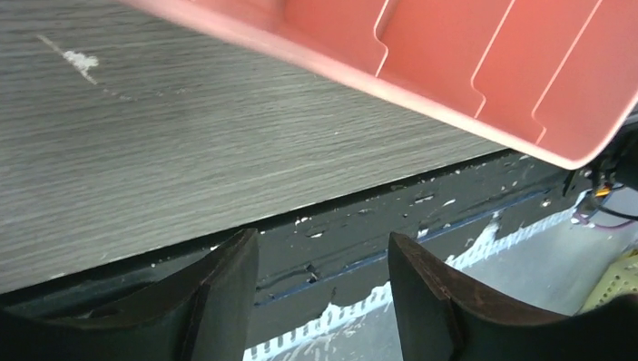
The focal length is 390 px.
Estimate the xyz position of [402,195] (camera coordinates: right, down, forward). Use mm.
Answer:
(61, 11, 286)

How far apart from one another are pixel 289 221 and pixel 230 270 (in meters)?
0.142

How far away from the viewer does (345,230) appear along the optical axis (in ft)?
0.898

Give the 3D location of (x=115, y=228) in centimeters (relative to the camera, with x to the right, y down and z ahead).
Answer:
(-9.7, 2.3, 18.9)

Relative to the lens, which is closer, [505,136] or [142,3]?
[142,3]

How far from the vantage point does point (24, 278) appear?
179mm

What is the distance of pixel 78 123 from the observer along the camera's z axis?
15.9cm

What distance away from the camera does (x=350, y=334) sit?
35.2 centimetres

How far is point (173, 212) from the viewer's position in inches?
7.90

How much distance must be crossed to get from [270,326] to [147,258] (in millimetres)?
116

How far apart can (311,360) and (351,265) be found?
0.106 meters

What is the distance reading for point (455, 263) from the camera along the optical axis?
1.257ft

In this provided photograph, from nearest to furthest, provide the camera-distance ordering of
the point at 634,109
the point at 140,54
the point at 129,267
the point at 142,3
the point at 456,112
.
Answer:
the point at 142,3 < the point at 456,112 < the point at 140,54 < the point at 129,267 < the point at 634,109

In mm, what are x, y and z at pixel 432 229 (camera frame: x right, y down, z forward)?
(96, 42, 330)

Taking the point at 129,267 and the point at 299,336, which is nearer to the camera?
the point at 129,267

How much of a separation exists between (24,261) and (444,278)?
0.182m

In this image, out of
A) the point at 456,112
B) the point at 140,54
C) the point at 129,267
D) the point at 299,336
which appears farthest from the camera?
the point at 299,336

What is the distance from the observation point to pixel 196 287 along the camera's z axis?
86 millimetres

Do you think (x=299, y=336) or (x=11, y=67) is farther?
(x=299, y=336)

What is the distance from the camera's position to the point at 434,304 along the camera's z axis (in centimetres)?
8.0

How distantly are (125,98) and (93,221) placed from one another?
0.201 feet

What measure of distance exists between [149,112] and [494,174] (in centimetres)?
28.2

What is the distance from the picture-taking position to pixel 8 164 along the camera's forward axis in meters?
0.153
